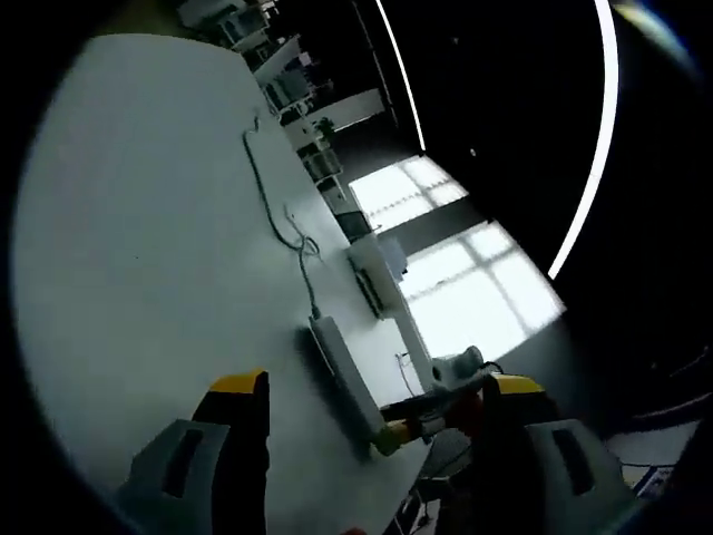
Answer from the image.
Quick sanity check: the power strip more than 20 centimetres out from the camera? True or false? True
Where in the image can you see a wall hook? Not in frame
